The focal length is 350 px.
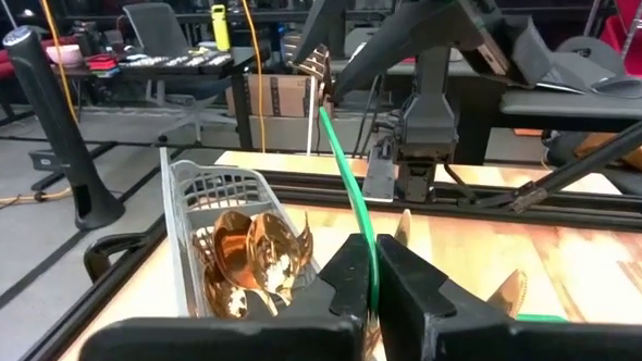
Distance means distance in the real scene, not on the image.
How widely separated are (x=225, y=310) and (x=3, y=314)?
1789mm

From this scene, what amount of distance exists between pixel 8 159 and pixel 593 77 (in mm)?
3641

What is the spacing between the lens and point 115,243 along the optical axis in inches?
18.46

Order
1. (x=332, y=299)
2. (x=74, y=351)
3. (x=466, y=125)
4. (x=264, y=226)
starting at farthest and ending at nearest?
(x=466, y=125), (x=74, y=351), (x=264, y=226), (x=332, y=299)

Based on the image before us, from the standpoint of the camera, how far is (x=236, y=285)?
263 millimetres

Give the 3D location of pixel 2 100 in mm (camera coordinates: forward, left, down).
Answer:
(3396, 3037, -762)

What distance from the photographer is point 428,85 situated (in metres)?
0.464

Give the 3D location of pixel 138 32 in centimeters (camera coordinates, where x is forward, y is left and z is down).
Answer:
(238.0, 121.8, -99.3)

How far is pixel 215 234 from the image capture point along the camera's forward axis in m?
0.266

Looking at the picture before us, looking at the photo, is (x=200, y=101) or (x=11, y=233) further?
(x=200, y=101)

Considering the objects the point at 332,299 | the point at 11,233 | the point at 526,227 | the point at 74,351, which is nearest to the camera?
the point at 332,299

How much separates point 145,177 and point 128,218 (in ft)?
1.482

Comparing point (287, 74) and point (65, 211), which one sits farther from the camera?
point (287, 74)

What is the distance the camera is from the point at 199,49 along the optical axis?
2.167m

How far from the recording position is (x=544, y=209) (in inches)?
20.48

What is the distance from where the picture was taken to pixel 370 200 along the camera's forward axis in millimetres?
551

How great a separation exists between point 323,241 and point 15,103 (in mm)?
4368

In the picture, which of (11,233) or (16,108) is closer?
(11,233)

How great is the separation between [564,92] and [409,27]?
828 millimetres

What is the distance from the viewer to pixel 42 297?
1.536 meters

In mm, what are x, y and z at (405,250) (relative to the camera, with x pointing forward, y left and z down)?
(89, -22, 18)

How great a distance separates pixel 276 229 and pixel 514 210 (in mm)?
397

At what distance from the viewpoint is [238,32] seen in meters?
2.976
